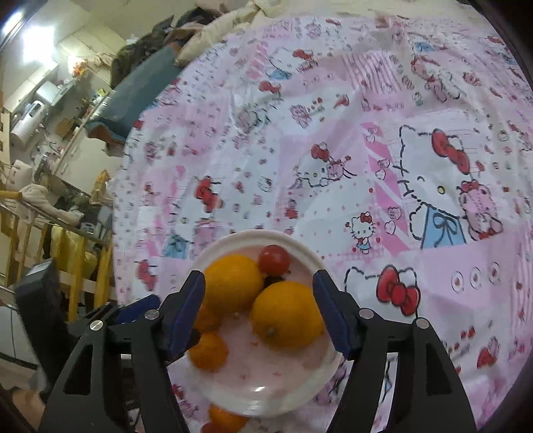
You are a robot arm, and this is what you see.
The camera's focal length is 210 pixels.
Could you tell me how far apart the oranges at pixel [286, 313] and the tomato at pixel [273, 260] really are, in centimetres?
5.6
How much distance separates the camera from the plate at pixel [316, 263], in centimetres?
17.5
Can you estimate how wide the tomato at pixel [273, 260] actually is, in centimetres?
3.1
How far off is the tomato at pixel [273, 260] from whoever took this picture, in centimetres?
18.5
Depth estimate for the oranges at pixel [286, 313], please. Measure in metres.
0.141
